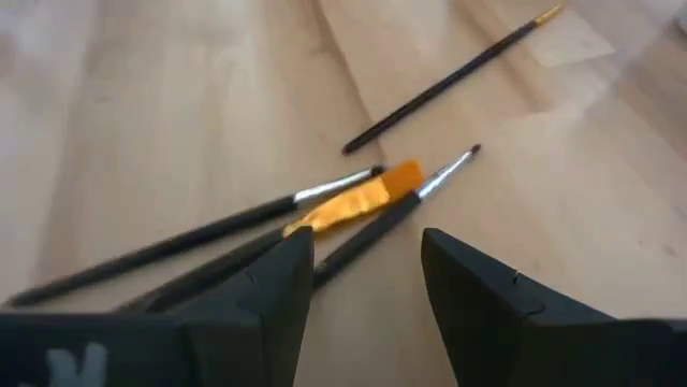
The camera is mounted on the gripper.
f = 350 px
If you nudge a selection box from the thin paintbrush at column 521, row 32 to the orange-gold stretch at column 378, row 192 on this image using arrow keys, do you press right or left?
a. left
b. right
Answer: a
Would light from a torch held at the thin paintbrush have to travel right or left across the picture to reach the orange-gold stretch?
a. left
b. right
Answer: a
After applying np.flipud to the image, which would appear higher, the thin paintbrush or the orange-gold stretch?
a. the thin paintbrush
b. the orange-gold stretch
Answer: b
